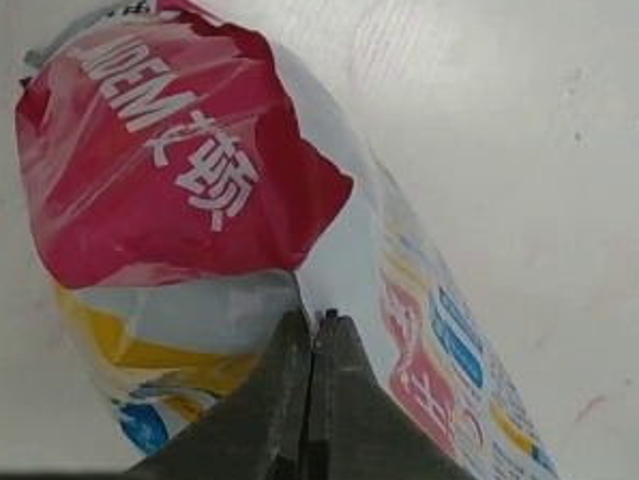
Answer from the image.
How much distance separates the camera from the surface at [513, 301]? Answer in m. Approximately 0.534 meters
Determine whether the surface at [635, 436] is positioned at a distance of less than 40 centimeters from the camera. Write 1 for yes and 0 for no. 0
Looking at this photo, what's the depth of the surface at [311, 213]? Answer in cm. Approximately 15.5 centimeters
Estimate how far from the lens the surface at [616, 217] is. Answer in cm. Approximately 54.3 centimeters
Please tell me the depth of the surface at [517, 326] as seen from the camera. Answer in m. Approximately 0.542 meters
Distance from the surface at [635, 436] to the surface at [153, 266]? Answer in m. Approximately 0.543 meters
